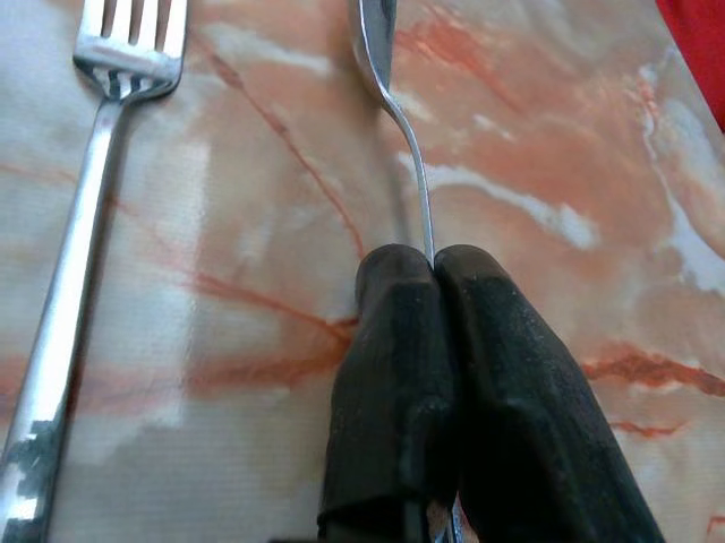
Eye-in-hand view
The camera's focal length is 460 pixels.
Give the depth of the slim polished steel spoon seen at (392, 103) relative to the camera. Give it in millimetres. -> 130mm
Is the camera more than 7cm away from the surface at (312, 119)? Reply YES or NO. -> YES
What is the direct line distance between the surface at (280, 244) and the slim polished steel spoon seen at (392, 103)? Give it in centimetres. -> 5.7cm
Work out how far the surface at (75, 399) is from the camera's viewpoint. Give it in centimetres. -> 7.5cm
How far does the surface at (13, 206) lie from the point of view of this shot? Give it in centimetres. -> 8.2cm
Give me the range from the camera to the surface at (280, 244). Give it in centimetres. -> 10.2cm
